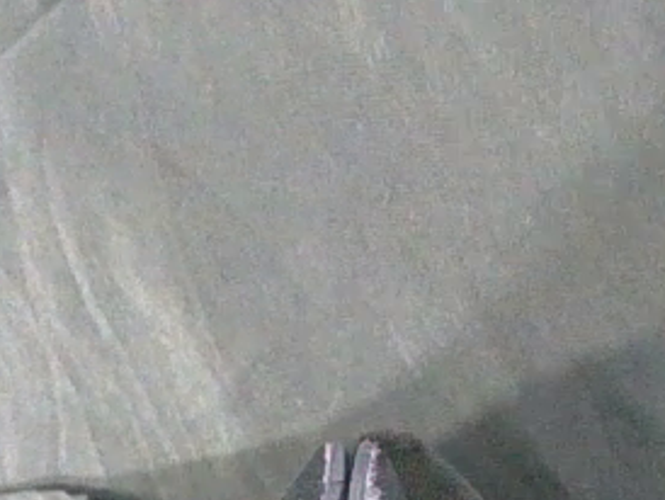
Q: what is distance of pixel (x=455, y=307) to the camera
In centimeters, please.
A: approximately 19.7 cm
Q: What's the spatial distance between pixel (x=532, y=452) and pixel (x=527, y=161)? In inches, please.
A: approximately 2.3 in
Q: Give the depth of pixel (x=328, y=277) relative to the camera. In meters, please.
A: approximately 0.213 m
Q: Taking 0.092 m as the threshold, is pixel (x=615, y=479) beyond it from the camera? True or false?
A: true
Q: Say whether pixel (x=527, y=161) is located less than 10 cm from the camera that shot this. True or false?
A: false
